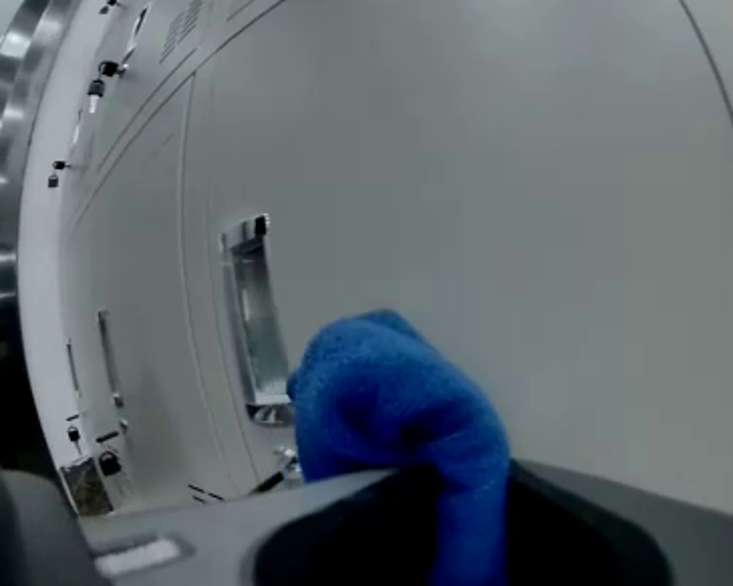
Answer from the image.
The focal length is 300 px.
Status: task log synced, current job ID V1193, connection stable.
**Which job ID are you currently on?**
V1193

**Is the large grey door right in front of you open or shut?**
The large grey door is shut.

**distance the blue cloth at pixel (x=411, y=444) and the handle at pixel (x=244, y=319)
Report lengths in cm. Just the number.**
11.9

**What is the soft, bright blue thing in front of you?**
A blue cloth

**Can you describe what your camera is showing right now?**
My gripper is holding a blue cloth in front of grey locker-style doors with recessed handles and keys hanging from some of the locks.

**Need depth of the blue cloth at pixel (x=411, y=444) from the camera. Report lengths in cm. Just the number.**
8.9

